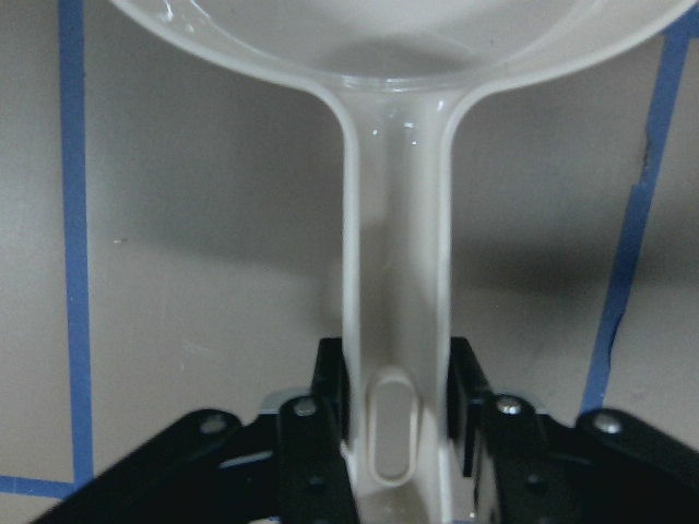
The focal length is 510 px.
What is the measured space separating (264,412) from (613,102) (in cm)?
18.9

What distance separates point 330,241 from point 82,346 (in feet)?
0.398

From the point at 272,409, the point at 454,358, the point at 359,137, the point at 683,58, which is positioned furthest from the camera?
the point at 683,58

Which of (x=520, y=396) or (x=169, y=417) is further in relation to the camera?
(x=169, y=417)

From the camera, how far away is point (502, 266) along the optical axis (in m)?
0.220

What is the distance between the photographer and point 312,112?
209 mm

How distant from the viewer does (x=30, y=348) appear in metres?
0.226

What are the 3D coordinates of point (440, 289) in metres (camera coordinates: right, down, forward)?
(0.026, 0.009, 0.151)

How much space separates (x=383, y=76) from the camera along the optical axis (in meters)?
0.177

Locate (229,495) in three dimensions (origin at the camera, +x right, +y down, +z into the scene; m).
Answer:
(-0.025, 0.047, 0.100)

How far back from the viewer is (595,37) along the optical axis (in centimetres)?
16.6

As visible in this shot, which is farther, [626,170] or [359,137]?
[626,170]

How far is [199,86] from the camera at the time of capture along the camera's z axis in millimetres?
208

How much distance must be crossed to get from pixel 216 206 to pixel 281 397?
0.405 ft

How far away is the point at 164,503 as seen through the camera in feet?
0.285

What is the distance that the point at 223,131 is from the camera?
8.29 inches

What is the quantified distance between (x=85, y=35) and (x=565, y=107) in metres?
0.199

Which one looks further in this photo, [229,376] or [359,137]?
[229,376]

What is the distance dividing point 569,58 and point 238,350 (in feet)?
0.568

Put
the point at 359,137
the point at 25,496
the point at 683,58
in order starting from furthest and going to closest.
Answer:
the point at 25,496 > the point at 683,58 > the point at 359,137

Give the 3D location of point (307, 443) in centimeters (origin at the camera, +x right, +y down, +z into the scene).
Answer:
(-0.9, 3.4, 9.5)

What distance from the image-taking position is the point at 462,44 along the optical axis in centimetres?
17.4

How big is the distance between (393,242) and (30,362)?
0.179 m
